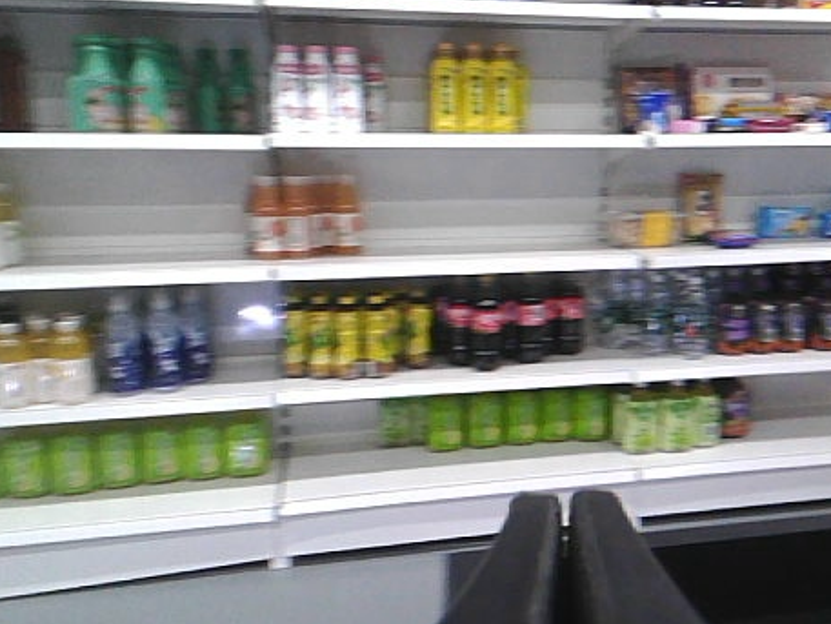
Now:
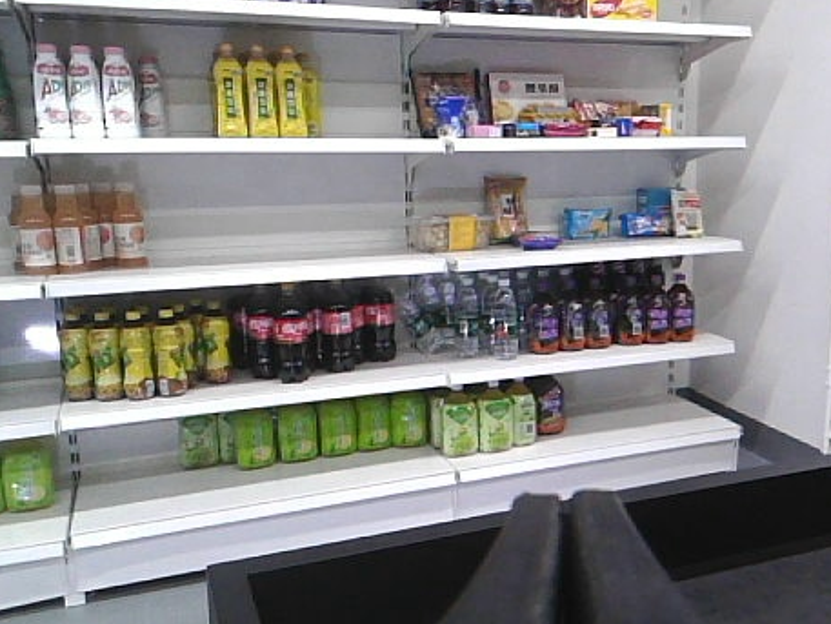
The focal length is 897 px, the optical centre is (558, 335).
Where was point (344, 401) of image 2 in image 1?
[530, 391]
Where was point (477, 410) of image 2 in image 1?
[660, 408]
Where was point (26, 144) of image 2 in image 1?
[264, 138]
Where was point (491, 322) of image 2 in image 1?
[680, 321]
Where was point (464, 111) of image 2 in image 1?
[667, 106]
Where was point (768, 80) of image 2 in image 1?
out of view
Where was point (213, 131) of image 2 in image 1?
[428, 127]
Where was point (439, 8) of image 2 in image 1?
[650, 2]
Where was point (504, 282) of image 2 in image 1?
[695, 281]
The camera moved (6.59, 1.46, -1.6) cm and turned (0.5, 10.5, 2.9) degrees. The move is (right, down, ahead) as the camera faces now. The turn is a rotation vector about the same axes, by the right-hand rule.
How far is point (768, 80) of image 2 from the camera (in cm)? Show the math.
In image 1: out of view, so can't triangulate
Depth ≈ 260.5 cm
